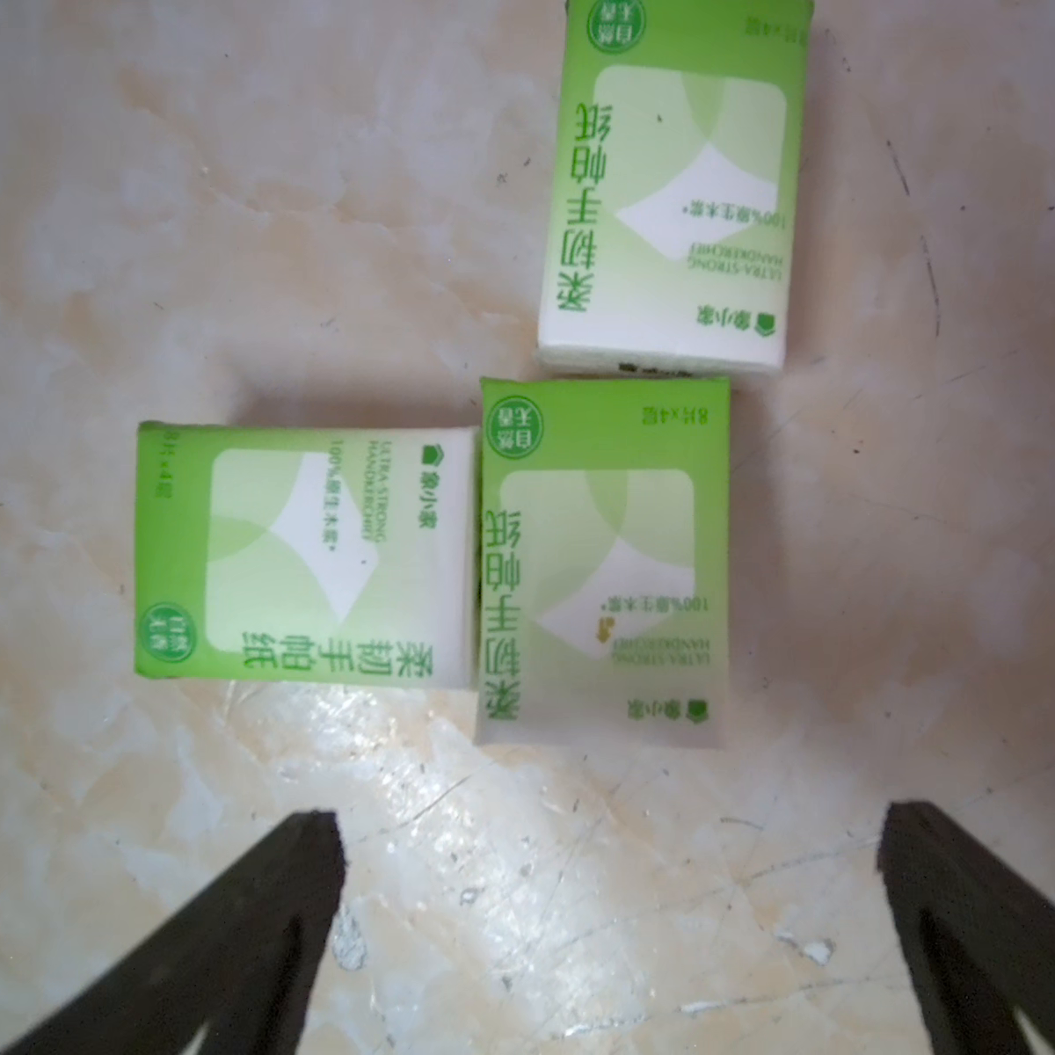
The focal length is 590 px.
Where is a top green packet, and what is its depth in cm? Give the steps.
Location: (665, 276)
Opposite edges: (555, 174), (795, 194)
Apparent size = sqrt((795 - 555)^2 + (194 - 174)^2) = 241 px
Physical size: about 5.1 cm
Distance from the camera = focal length * physical size / apparent size = 590 * 5.1 / 241 = 12.5 cm
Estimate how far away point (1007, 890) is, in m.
0.073
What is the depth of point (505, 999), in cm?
15.0
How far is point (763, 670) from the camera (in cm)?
14.9
